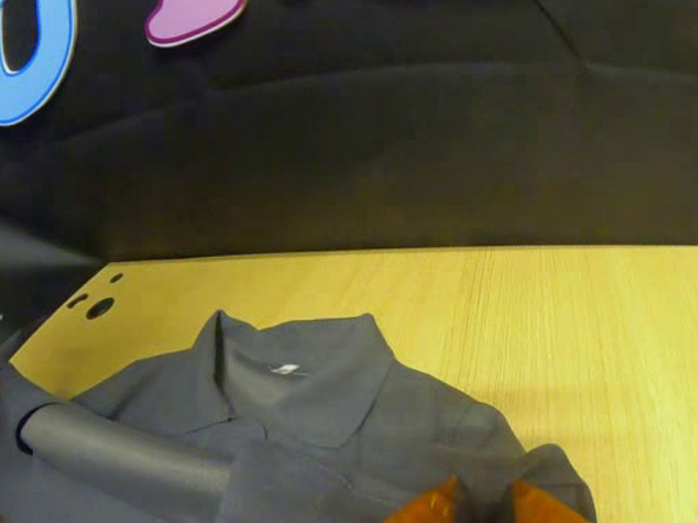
i need the depth for the garment seen at <307, 405>
Give it in centimetres. Leave out the unit.
29.2
closest to cam between the spot at pixel <531, 448> and the spot at pixel <149, 389>?
spot at pixel <531, 448>
Which has the larger distance to the camera, the spot at pixel <373, 242> or the spot at pixel <598, 415>?
spot at pixel <373, 242>
